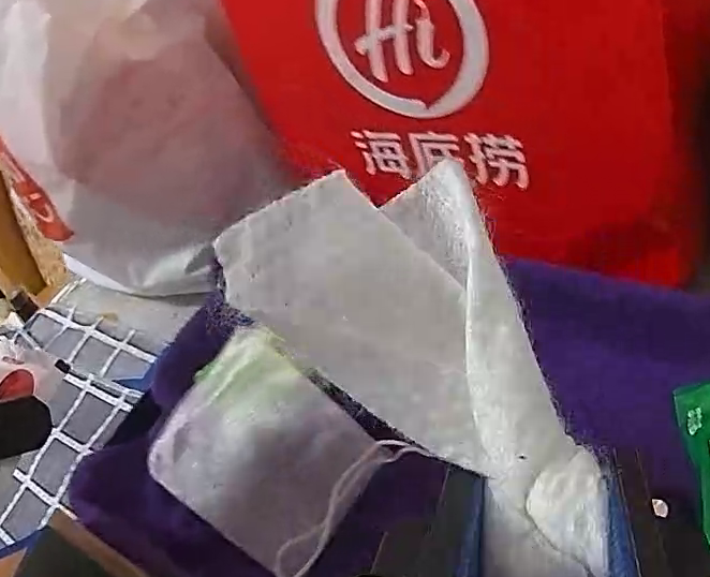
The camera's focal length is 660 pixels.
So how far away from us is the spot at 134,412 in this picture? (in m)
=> 0.346 metres
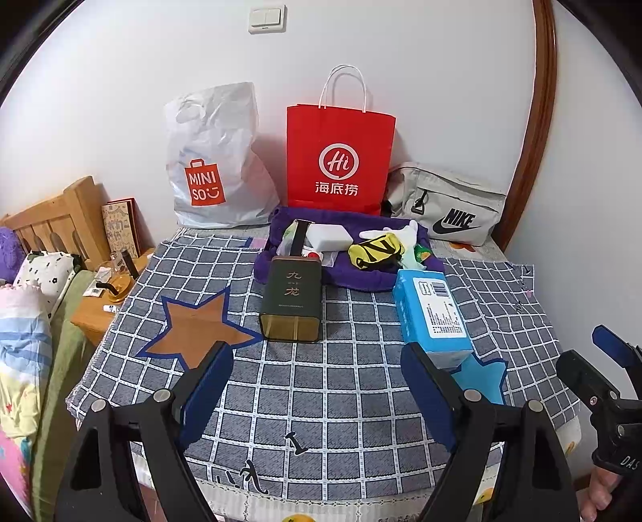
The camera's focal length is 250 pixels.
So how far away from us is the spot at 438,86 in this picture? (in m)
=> 0.435 metres
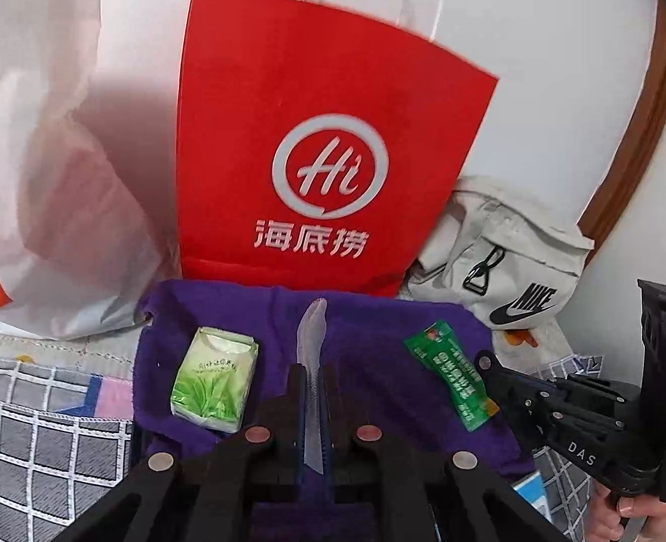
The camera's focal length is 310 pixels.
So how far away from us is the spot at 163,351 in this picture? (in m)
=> 0.201 metres
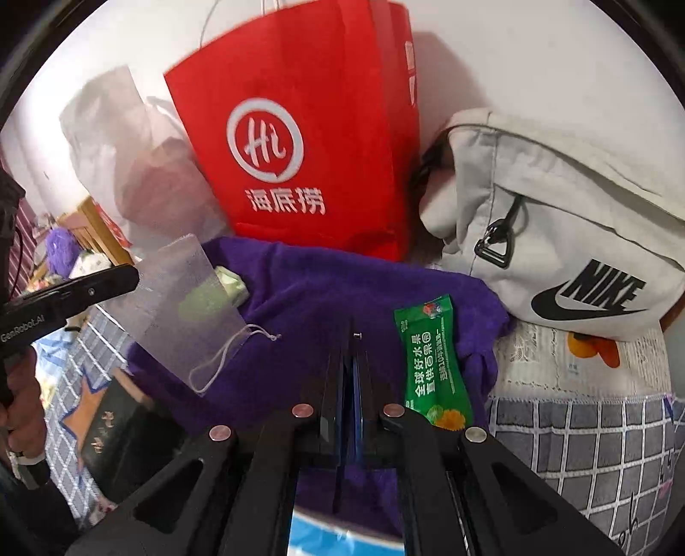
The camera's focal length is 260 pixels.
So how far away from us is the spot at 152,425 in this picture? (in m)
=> 0.158 metres
